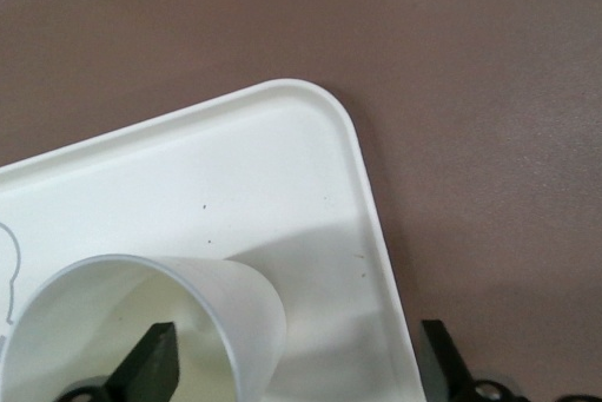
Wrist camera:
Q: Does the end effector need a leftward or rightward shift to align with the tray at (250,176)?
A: Left, I think.
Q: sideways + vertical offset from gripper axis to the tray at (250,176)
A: It's 0.025 metres left and 0.049 metres up in the gripper's frame.
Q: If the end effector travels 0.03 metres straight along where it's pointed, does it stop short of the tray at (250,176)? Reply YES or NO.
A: YES.
